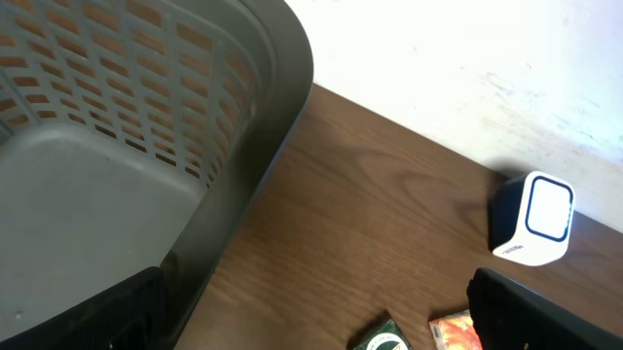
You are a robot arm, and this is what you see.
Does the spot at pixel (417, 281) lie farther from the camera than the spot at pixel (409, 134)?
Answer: no
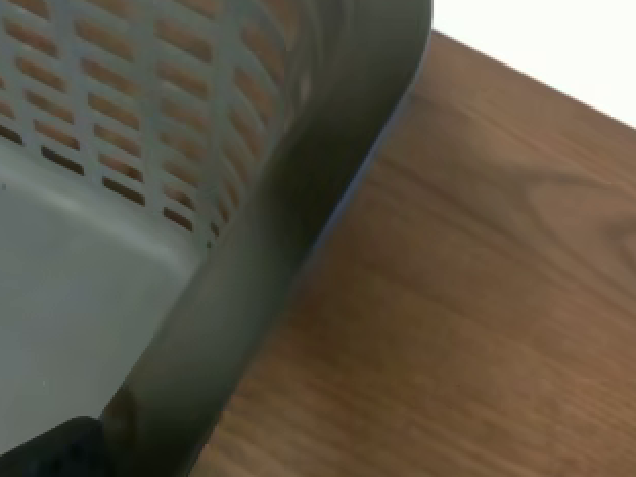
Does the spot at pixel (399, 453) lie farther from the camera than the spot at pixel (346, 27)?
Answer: yes
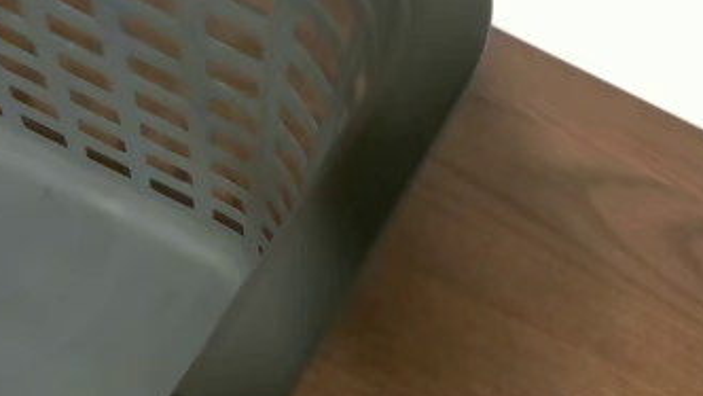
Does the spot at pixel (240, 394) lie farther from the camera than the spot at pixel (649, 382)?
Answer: no
